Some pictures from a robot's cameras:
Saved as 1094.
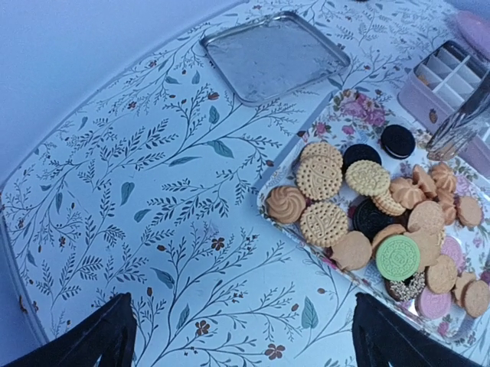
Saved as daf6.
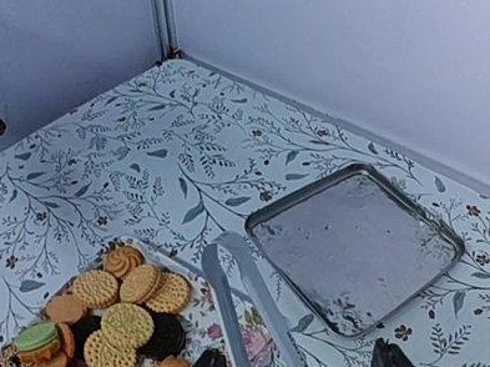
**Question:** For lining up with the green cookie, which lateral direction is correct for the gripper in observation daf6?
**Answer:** Left

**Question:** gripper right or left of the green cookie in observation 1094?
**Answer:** Left

